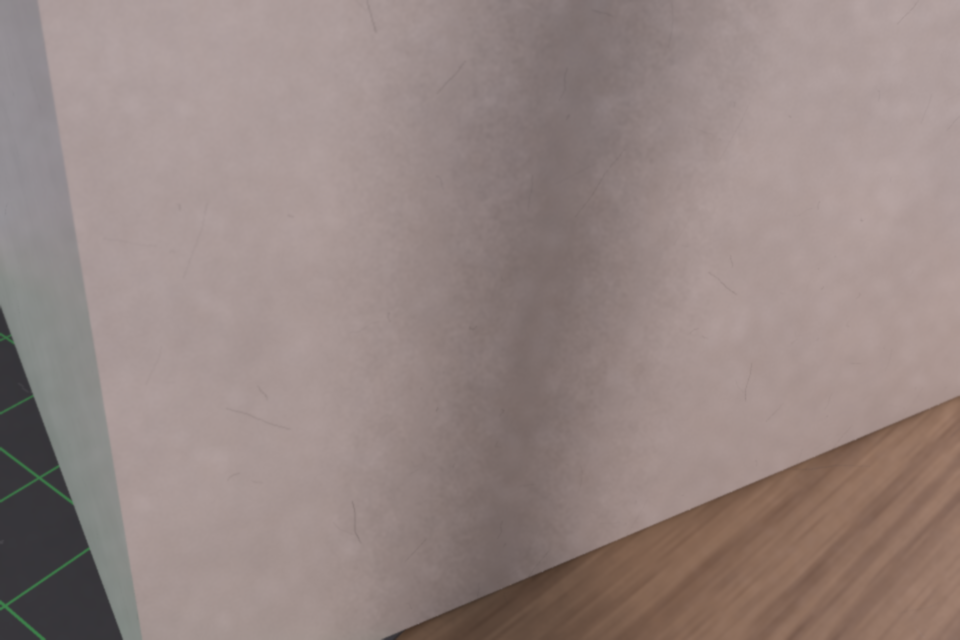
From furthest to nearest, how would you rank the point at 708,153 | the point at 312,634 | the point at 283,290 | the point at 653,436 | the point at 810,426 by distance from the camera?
the point at 810,426
the point at 653,436
the point at 312,634
the point at 708,153
the point at 283,290

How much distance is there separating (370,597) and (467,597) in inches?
1.60

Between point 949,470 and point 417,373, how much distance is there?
258mm

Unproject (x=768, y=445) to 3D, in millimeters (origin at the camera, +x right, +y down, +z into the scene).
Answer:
(109, 47, 383)

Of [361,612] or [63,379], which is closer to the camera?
[63,379]

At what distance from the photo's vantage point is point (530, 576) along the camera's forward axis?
34.7 centimetres

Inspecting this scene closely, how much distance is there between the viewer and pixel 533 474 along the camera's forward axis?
31.3cm

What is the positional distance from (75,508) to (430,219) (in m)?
0.19

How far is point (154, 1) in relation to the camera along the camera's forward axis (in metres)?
0.18

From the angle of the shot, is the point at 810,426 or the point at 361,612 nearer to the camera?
the point at 361,612

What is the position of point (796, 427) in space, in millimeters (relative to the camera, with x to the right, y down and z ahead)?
(120, 41, 387)

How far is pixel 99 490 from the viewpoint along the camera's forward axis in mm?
267

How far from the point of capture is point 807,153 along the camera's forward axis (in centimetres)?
29.7

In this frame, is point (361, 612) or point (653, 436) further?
point (653, 436)

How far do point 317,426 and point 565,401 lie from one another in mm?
82

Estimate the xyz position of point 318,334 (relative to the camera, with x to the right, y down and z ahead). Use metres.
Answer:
(-0.038, 0.003, 0.237)

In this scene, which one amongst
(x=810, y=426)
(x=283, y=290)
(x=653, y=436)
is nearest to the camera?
(x=283, y=290)

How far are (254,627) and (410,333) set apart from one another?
0.10 meters

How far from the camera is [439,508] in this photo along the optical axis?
0.977 feet

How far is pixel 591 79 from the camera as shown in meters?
0.24

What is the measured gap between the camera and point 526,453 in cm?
30.6

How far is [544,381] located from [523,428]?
1.7 cm

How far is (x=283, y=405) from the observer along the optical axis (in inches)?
9.60
